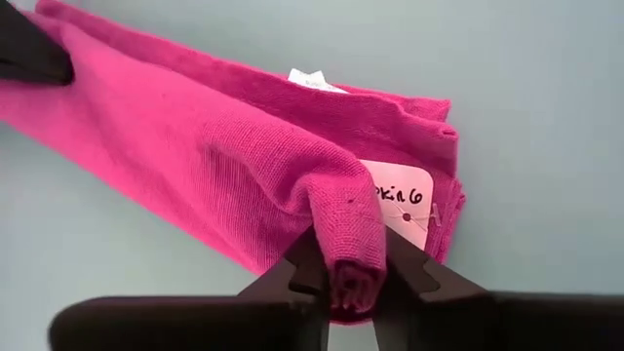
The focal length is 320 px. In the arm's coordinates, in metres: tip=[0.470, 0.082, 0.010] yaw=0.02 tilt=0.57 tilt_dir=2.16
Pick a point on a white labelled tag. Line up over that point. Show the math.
White labelled tag: at (402, 203)
Spot straight below the gripper: (355, 228)
Error right in the picture ≈ 0.019 m
Error up in the picture ≈ 0.009 m
Picture right, in the arm's axes = (cos(yaw), sin(yaw)) = (cos(0.02), sin(0.02)) = (1.000, 0.020)
Picture up, in the arm's axes = (-sin(yaw), cos(yaw)) = (-0.020, 1.000)
Move = error right · picture right + error up · picture up = 0.019 · (1.000, 0.020) + 0.009 · (-0.020, 1.000) = (0.019, 0.009) m
Goal = tip + move = (0.470, 0.082) + (0.019, 0.009) = (0.489, 0.091) m
Length of the move = √(0.019² + 0.009²) = 0.021 m
Lined up before the move (within 0.02 m)? 0.021 ≥ 0.02, so no
